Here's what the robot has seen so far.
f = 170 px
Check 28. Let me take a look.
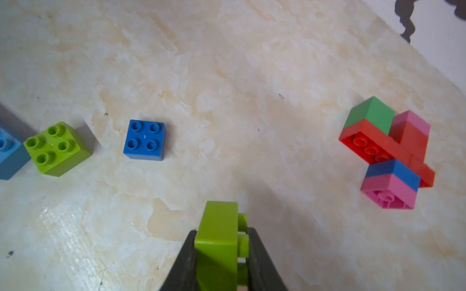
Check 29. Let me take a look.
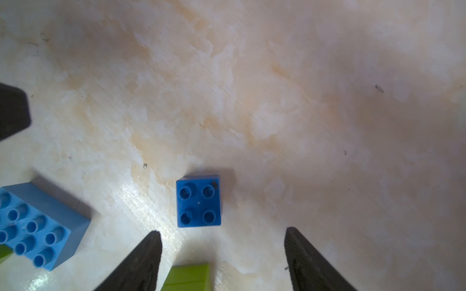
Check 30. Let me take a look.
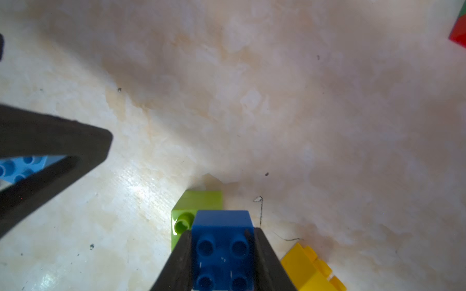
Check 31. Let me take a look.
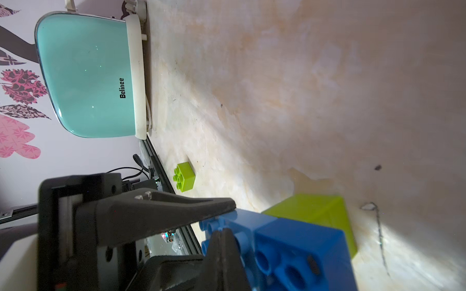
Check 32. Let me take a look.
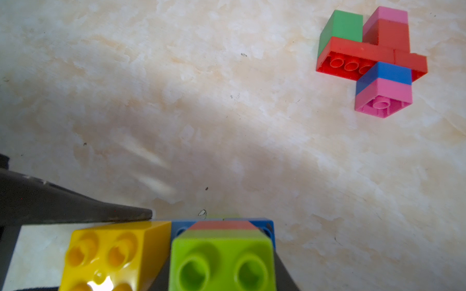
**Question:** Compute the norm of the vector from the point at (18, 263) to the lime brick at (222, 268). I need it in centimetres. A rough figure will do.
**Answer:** 22 centimeters

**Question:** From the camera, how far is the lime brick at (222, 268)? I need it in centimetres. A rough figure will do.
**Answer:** 5 centimeters

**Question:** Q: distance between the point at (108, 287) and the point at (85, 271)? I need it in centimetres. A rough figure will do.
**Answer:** 1 centimeter

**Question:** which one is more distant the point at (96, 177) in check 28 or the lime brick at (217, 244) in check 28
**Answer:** The point at (96, 177) in check 28

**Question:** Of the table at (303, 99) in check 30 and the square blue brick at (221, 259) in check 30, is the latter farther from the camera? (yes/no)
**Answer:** No

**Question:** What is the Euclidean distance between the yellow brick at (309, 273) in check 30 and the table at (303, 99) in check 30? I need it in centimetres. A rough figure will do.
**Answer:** 12 centimeters

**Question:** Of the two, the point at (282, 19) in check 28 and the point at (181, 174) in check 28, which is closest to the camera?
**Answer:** The point at (181, 174) in check 28

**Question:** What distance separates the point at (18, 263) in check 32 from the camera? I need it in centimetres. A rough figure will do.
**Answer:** 15 centimeters

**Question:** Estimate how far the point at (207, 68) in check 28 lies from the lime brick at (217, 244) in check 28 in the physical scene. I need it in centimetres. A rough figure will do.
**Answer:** 20 centimeters

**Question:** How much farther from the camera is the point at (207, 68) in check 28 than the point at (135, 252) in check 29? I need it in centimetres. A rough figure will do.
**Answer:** 14 centimeters

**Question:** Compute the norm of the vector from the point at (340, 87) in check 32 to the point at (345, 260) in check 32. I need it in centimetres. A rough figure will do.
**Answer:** 17 centimeters

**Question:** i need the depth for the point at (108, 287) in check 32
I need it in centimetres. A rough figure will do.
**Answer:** 7 centimeters

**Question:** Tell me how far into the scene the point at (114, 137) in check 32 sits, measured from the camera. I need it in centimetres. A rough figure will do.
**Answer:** 18 centimeters

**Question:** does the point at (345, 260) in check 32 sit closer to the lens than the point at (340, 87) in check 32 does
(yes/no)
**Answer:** Yes

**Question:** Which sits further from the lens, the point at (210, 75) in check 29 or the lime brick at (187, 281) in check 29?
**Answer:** The point at (210, 75) in check 29

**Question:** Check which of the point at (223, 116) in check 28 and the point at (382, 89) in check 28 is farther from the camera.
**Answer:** The point at (382, 89) in check 28

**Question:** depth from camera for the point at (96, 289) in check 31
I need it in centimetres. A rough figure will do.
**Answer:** 8 centimeters

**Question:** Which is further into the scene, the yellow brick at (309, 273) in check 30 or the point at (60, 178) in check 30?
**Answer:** The yellow brick at (309, 273) in check 30

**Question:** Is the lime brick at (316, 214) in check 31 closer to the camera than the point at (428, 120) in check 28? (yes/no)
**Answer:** Yes

